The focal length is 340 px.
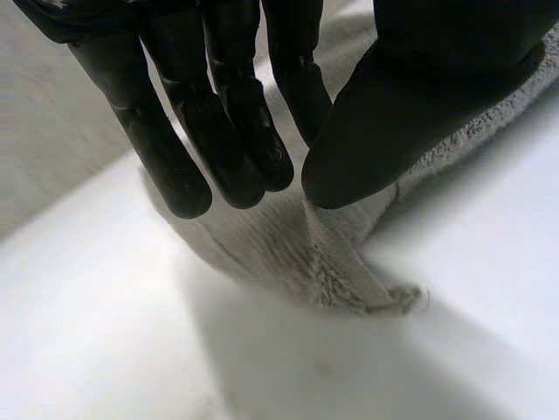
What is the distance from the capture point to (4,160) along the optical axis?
21.34 inches

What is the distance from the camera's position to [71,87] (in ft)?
1.811

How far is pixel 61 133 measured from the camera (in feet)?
1.856

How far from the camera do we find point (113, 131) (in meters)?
0.601

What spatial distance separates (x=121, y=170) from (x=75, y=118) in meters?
0.127

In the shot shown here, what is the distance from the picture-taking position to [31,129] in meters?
0.546

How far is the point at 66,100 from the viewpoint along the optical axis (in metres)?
0.555

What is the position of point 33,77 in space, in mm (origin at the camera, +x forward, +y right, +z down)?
(526, -382, -210)

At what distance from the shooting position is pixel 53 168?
57.6cm

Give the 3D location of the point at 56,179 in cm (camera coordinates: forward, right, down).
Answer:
(58.3, -38.4, -5.7)

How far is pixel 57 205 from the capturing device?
0.569 m

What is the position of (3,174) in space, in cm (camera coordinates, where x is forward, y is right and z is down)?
(54.7, -44.6, -6.2)

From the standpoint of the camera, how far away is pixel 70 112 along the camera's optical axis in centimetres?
56.2

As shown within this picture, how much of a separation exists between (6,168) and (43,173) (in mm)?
49

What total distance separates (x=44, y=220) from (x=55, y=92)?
8.07 inches
